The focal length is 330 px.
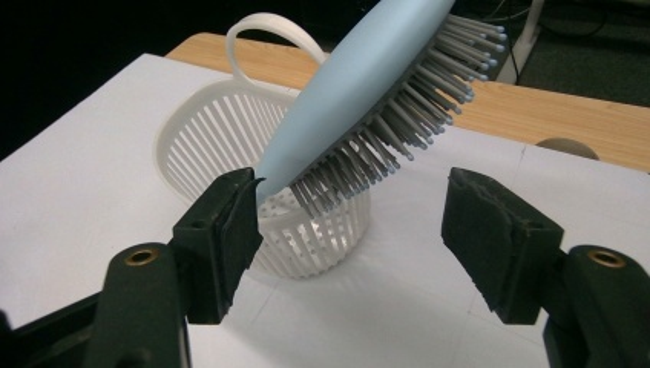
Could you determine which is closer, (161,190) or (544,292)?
(544,292)

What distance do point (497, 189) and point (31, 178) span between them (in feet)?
1.505

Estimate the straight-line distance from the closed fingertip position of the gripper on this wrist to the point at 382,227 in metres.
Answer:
0.143

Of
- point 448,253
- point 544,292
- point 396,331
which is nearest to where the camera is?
point 544,292

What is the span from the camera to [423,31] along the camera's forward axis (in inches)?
3.37

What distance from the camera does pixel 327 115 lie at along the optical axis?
0.330 ft

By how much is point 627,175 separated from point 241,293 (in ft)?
0.949

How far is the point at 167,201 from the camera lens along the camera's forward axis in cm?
30.4

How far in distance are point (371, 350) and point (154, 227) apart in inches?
8.14

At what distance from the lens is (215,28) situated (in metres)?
1.425

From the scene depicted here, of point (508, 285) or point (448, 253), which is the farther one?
point (448, 253)

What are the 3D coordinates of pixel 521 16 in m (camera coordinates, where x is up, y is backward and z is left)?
(0.733, -1.444, -0.863)

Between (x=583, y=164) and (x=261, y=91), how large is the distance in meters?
0.244

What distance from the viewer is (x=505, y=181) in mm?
253

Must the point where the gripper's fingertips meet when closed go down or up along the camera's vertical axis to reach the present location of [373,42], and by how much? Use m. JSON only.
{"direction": "up", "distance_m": 0.044}

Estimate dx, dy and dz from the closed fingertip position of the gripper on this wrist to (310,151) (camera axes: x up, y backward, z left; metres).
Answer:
(0.018, -0.003, 0.014)

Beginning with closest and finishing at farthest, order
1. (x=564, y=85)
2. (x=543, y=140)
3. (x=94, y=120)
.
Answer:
(x=543, y=140) < (x=94, y=120) < (x=564, y=85)

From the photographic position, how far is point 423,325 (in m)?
0.203

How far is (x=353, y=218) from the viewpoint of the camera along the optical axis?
0.209 metres

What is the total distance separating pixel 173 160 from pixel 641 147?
360 millimetres

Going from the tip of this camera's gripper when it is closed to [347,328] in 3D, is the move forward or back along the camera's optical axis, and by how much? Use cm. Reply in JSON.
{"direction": "forward", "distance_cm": 9.7}

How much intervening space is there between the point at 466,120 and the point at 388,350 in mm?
227

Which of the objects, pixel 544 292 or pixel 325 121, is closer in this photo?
pixel 544 292

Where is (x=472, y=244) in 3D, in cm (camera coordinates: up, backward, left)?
(-1.6, -8.8, -3.9)

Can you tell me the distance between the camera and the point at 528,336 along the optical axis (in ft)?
0.621

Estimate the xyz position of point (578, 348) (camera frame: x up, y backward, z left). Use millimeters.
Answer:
(-31, -62, -47)

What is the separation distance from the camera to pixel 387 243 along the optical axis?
0.240 meters
